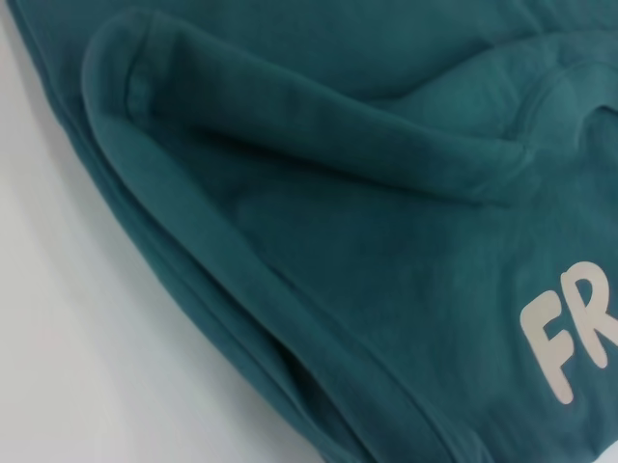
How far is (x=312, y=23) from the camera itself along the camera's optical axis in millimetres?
268

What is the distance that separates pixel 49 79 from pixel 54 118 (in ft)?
0.04

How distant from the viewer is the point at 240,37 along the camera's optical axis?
0.25 meters

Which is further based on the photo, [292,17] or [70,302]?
[292,17]

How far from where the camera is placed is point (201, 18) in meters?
0.24

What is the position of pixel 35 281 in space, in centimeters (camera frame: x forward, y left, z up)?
(18.7, 8.4, -1.5)

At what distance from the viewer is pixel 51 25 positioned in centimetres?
21.1

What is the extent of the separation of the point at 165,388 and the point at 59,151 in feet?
0.29

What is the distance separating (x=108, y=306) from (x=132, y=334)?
0.01 meters

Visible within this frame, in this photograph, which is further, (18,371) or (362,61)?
(362,61)

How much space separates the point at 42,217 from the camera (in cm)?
19.4

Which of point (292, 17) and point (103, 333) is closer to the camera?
point (103, 333)

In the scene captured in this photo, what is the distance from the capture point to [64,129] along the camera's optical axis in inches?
8.09

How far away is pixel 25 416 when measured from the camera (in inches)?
6.89

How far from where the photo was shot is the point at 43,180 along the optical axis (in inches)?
7.77

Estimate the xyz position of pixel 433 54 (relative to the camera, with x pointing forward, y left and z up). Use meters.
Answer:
(0.299, -0.066, 0.091)

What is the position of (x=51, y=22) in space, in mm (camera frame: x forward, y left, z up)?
(211, 89, 75)

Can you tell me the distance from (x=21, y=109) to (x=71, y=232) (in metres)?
0.05

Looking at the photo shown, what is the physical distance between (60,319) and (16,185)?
0.05 metres

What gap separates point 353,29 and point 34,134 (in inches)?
6.02

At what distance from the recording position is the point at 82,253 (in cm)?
19.6
